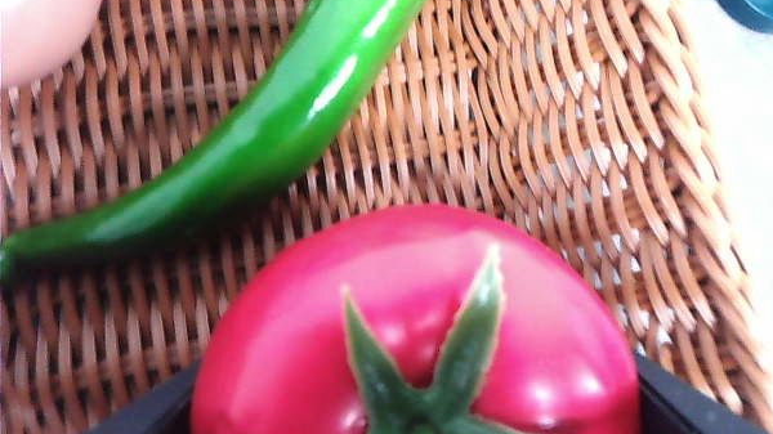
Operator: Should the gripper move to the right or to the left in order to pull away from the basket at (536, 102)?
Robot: left
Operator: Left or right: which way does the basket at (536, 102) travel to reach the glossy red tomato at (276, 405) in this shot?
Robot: left
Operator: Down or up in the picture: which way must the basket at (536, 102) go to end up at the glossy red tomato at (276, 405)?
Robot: down
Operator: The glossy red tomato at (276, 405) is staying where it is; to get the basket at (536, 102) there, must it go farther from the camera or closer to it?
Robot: closer
